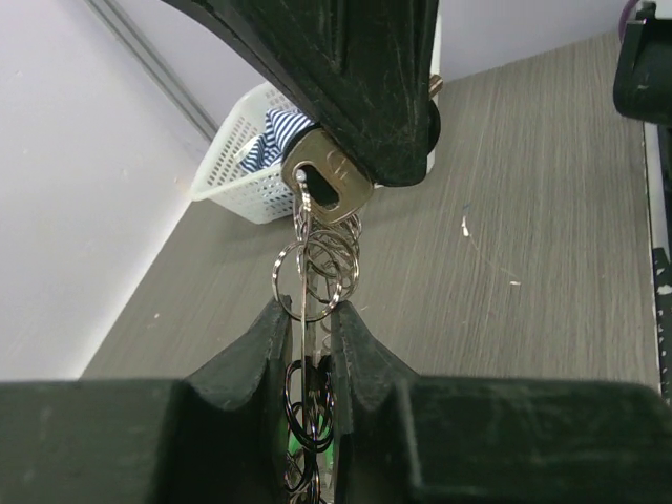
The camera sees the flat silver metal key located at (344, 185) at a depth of 13 cm.
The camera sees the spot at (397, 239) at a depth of 50 cm.
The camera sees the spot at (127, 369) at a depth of 61 cm.
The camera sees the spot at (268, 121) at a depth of 71 cm.
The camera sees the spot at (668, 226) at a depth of 35 cm.
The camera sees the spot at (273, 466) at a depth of 8 cm.
